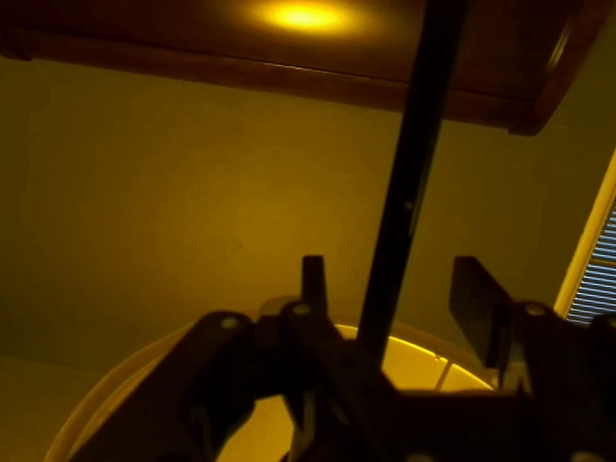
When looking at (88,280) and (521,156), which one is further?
(88,280)

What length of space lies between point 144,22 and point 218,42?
0.20 meters

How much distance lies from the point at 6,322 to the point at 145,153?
97.0 centimetres

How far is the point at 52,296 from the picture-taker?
1.80m

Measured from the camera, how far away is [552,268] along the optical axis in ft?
5.36

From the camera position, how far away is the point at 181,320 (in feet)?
5.86

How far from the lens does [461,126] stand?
4.835ft

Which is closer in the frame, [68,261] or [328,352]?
[328,352]

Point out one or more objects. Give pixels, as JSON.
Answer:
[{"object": "dark stem", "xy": [412, 154]}]

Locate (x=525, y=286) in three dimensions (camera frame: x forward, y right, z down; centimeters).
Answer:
(166.5, 76.2, 19.5)

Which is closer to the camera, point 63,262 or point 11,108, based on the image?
point 11,108

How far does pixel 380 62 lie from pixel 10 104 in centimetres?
120.1

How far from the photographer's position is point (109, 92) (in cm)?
148.6

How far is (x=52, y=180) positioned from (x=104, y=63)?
0.51 metres

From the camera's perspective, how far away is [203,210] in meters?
1.61

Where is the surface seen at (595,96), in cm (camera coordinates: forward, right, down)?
(142.3, 85.5, -40.1)

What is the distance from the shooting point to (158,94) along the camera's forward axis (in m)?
1.48

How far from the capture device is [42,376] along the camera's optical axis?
1.84 metres
